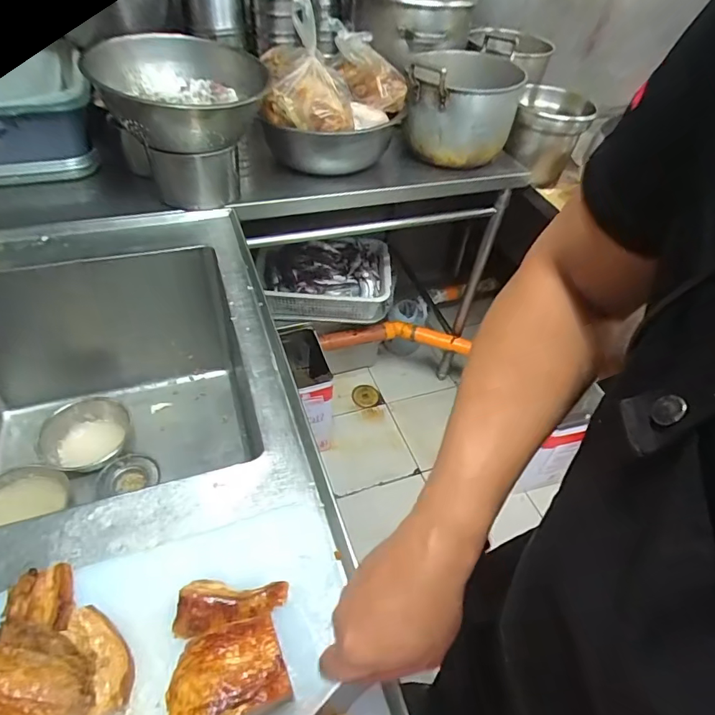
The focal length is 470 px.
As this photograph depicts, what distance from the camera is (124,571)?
473 mm

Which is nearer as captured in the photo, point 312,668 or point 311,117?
point 312,668

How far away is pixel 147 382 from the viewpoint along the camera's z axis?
112.6cm

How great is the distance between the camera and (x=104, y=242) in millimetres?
922

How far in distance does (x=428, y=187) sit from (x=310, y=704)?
104.5 cm

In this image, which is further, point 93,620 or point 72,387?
point 72,387

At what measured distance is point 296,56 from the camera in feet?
3.38

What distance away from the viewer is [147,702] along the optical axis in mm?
405

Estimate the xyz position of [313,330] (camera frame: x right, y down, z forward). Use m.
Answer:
(-0.138, -0.085, 1.497)

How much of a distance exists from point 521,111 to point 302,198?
612 mm

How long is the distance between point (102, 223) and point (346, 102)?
1.851 ft

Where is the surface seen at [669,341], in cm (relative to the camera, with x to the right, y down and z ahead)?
(15.5, -0.8, 23.6)

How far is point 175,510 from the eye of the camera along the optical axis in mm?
556

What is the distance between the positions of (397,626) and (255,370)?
45.3 cm

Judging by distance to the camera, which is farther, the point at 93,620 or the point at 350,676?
the point at 93,620

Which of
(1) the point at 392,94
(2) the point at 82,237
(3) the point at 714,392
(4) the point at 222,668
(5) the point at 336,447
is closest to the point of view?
(3) the point at 714,392

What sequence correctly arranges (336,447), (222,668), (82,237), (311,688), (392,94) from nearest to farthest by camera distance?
(222,668), (311,688), (82,237), (392,94), (336,447)

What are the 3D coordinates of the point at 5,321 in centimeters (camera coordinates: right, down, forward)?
(-69.8, -7.1, 94.1)

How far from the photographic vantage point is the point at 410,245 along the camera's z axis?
1779 mm

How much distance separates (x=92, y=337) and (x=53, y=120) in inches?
17.92

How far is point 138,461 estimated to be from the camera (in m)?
0.98

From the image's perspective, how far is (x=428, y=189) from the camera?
3.774 ft

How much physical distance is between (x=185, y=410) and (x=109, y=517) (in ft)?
1.79
